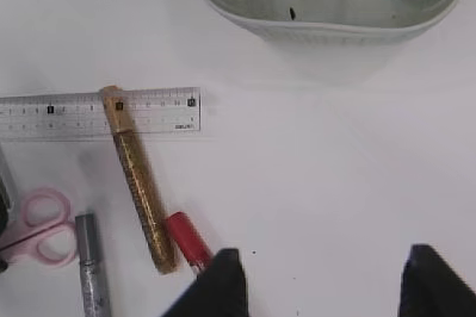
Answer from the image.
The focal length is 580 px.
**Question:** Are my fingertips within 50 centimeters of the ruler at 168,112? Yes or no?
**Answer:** Yes

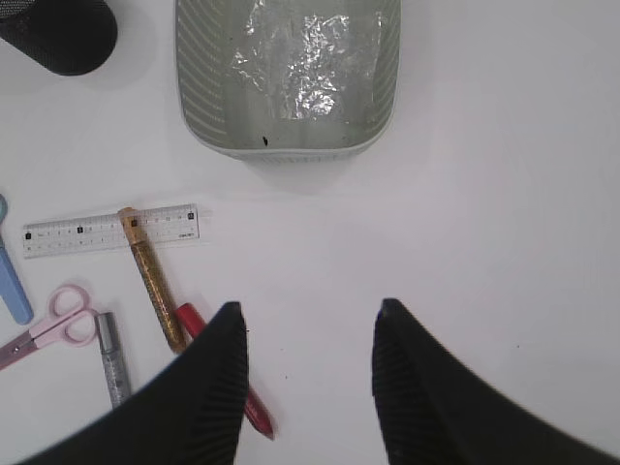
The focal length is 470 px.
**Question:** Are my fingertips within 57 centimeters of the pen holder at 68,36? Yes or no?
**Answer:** Yes

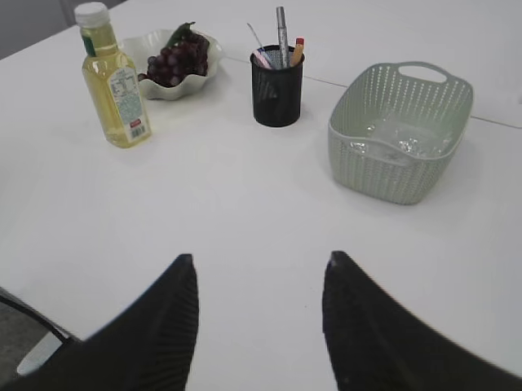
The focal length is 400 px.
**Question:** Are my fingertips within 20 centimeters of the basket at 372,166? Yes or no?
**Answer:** No

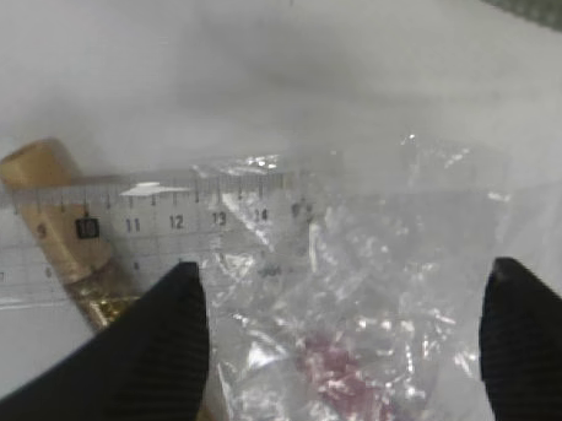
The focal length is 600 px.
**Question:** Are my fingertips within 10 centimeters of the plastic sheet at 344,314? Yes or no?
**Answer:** Yes

